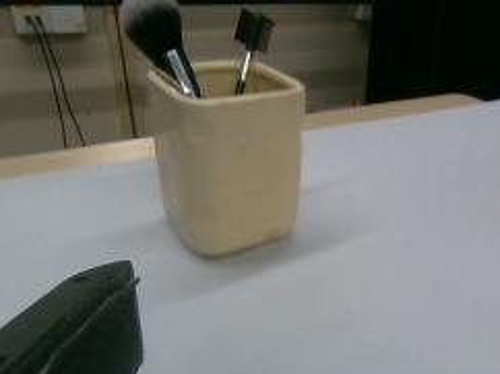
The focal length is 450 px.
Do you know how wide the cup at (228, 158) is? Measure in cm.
It measures about 9.3cm.
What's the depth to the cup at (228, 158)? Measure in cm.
Somewhere near 26.0cm.
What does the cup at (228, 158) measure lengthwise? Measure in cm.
around 13.3cm
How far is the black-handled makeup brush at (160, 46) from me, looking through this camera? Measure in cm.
Roughly 27.1cm from the viewpoint.
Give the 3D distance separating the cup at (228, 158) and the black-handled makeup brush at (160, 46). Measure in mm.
Estimated: 83mm.
